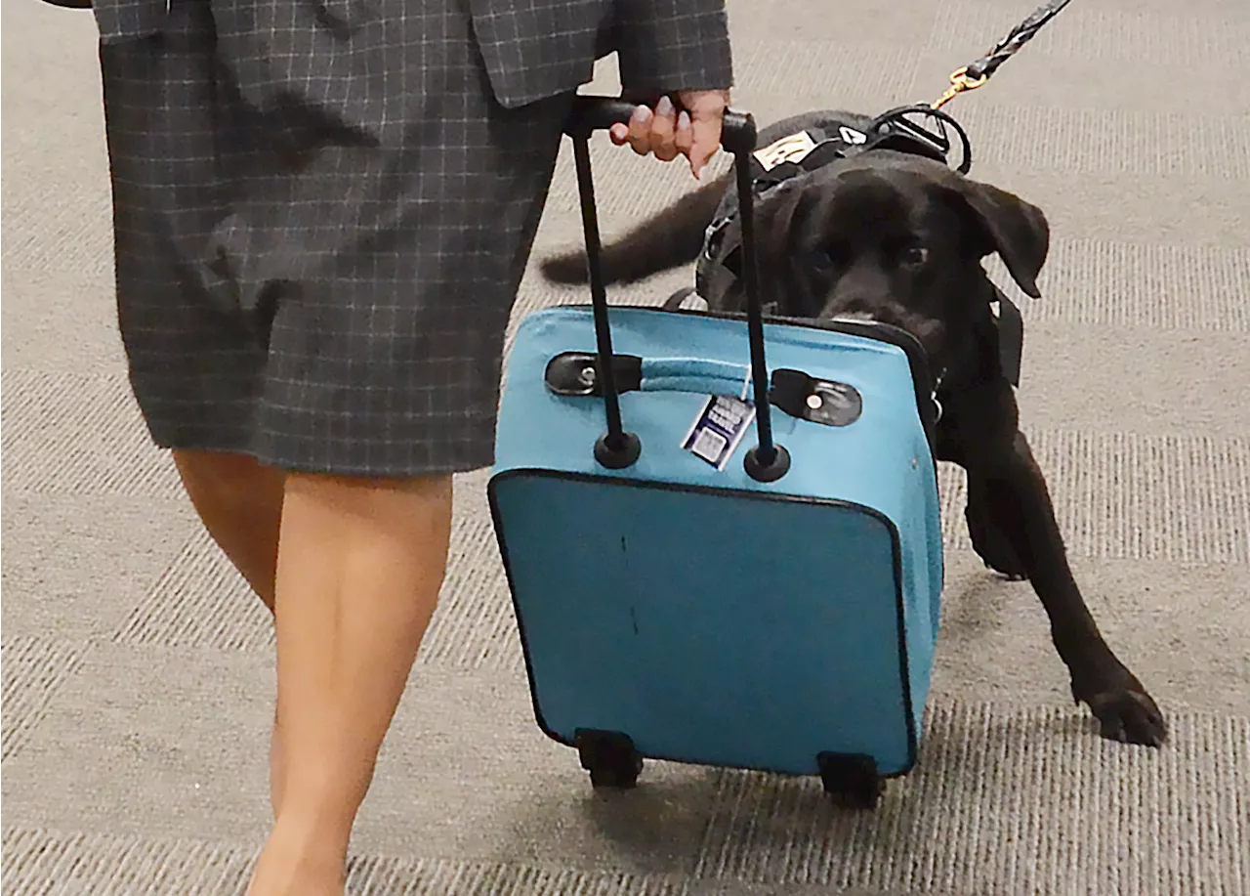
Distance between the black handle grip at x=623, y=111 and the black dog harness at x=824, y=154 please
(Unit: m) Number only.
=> 0.60
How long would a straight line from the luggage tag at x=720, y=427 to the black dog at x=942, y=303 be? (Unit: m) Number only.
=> 0.41
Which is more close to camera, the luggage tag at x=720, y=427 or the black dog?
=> luggage tag
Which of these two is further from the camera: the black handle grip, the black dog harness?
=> black dog harness
